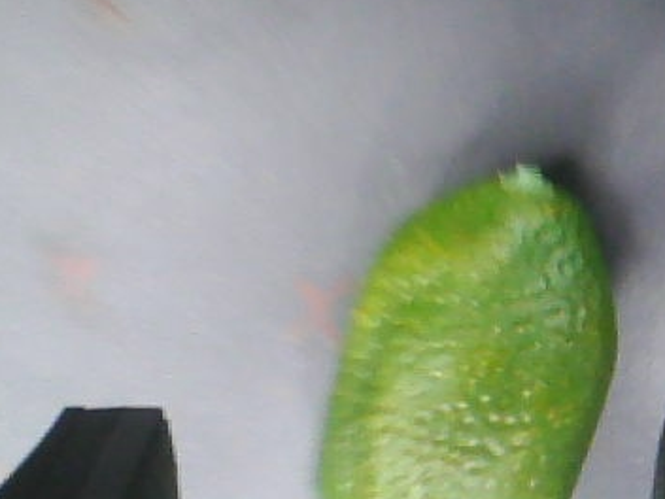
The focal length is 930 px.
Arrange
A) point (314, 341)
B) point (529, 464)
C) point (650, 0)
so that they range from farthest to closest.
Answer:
point (314, 341) > point (650, 0) > point (529, 464)

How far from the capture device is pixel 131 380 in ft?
0.692

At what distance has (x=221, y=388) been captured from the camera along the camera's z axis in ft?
0.683

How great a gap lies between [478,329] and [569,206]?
2.8 centimetres

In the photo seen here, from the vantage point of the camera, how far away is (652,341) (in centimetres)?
19.3

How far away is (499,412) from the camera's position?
159 mm

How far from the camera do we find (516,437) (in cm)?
15.9

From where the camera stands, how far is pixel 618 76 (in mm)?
185

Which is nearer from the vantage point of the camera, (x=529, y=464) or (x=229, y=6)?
(x=529, y=464)

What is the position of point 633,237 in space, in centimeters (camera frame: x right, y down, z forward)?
(6.3, -0.3, 19.0)

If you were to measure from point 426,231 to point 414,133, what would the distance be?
0.098 ft

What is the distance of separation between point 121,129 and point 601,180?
0.332 feet

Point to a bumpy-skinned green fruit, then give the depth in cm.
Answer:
[473, 382], 15.9 cm

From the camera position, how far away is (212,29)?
0.640 feet

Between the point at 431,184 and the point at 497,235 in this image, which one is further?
the point at 431,184

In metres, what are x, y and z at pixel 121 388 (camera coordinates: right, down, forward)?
(-0.046, 0.031, 0.211)

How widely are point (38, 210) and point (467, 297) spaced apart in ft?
0.324

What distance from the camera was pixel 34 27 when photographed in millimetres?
200
